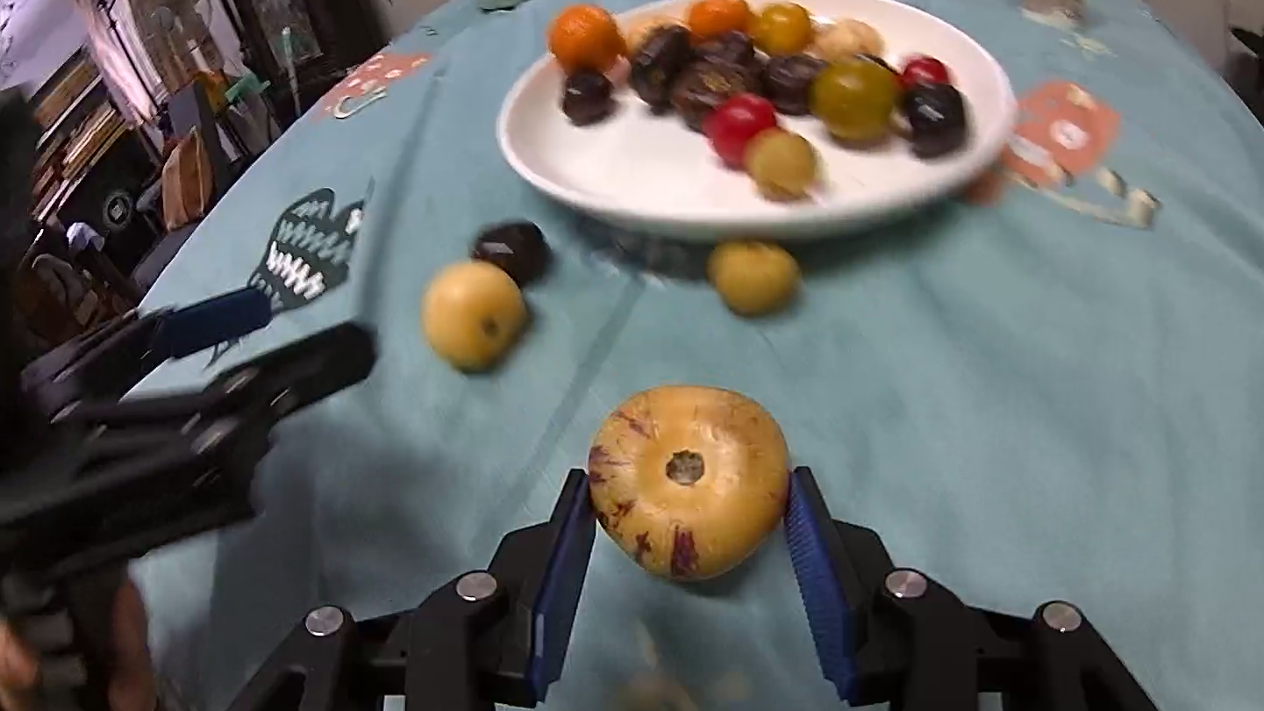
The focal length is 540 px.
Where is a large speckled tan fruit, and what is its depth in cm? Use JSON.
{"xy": [689, 468], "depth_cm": 11.0}
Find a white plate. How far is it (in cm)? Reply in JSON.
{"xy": [639, 170], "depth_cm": 23.9}
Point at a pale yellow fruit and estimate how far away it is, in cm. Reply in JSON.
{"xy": [474, 305], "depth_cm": 17.6}
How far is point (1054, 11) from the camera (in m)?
0.294
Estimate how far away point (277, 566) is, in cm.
14.6
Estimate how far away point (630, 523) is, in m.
0.106
